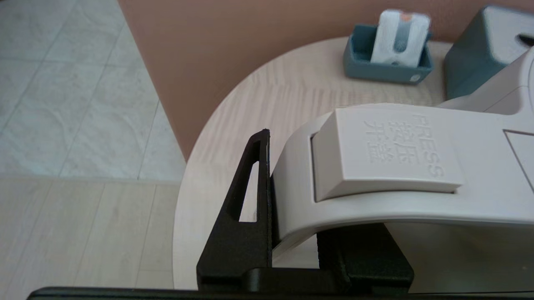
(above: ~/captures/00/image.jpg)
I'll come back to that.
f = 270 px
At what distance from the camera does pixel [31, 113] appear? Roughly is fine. approximately 1.2 m
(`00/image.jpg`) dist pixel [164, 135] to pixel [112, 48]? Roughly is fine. approximately 0.6 m
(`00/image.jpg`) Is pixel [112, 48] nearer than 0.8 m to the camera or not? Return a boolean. false
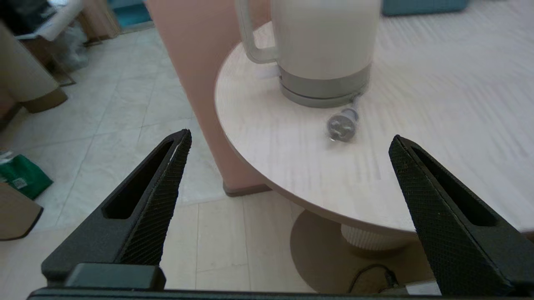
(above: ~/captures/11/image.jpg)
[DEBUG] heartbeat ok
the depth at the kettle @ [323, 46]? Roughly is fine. approximately 0.3 m
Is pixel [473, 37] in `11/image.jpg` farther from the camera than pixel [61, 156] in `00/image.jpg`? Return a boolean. false
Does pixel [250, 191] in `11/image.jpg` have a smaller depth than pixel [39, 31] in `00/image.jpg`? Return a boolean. true
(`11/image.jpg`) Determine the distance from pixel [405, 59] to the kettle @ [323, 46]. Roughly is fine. approximately 0.2 m
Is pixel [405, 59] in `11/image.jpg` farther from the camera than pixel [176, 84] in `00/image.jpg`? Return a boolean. false
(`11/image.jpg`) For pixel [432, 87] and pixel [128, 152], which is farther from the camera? pixel [128, 152]
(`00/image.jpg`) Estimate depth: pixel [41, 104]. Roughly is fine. approximately 1.2 m
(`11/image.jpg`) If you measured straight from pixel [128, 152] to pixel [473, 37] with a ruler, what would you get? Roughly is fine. approximately 1.6 m
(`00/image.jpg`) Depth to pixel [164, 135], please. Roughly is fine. approximately 1.2 m
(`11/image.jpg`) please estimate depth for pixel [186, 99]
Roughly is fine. approximately 1.8 m
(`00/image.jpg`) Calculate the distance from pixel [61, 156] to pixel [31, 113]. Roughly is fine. approximately 0.3 m
